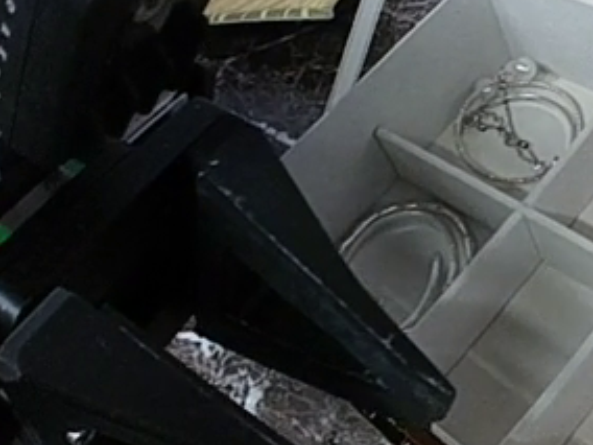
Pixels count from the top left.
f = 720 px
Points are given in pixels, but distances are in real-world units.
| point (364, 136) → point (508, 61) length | 8.9 centimetres |
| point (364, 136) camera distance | 30.4 centimetres |
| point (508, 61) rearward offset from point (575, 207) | 6.4 centimetres |
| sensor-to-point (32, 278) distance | 13.0 centimetres |
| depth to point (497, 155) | 31.0 centimetres |
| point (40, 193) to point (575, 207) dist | 20.6 centimetres |
